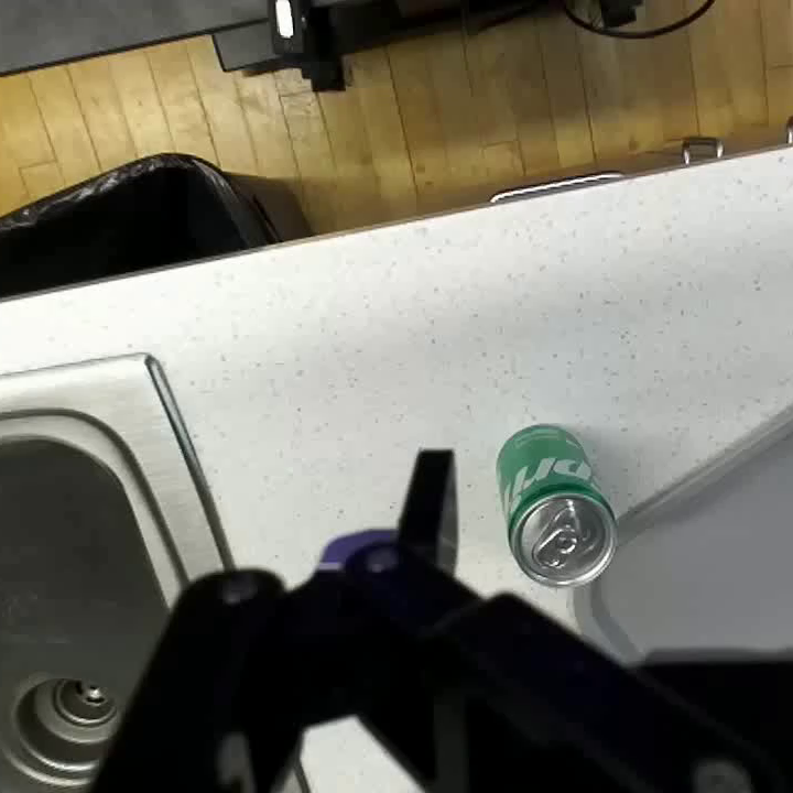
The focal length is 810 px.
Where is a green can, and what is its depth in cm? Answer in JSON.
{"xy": [552, 495], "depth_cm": 41.9}
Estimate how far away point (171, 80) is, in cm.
123.1
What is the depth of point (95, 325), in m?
0.462
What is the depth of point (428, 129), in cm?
127.1
